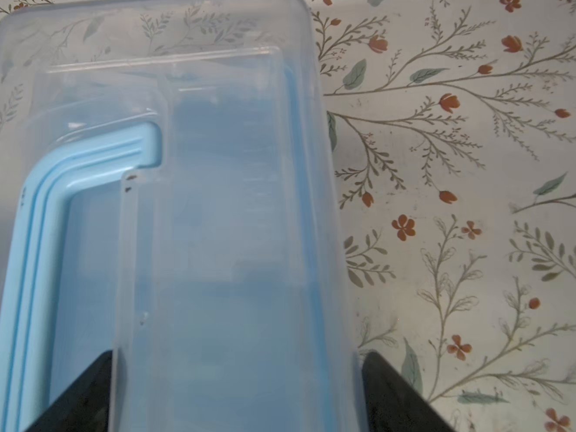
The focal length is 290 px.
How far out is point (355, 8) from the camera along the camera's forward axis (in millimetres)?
269

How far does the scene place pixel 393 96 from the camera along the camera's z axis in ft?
0.828

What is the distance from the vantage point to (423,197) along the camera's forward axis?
0.235 meters

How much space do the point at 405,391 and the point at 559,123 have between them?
0.268 metres

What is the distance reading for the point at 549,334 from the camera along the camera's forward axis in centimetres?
22.1

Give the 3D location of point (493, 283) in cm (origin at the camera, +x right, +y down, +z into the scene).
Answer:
(13.7, 4.2, 22.5)

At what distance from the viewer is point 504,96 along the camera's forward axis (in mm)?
257

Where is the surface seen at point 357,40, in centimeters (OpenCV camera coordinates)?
(5.9, -14.4, 26.2)

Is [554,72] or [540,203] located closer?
[540,203]

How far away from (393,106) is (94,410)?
259mm

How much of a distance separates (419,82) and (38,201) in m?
0.273

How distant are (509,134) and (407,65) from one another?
90 mm

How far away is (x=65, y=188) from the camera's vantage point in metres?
0.100

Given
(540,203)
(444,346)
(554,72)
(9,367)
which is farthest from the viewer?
(554,72)

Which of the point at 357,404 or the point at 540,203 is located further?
the point at 540,203

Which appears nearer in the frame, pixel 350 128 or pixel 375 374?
pixel 375 374

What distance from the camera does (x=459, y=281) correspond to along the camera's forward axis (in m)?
0.224

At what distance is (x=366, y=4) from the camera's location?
0.271 metres

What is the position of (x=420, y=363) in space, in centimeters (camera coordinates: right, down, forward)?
(8.4, 8.9, 21.2)

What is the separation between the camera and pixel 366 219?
9.04 inches

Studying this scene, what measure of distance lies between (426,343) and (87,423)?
204mm

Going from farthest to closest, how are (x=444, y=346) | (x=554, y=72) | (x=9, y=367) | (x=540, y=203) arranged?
(x=554, y=72)
(x=540, y=203)
(x=444, y=346)
(x=9, y=367)

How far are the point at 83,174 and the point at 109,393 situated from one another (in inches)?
2.83
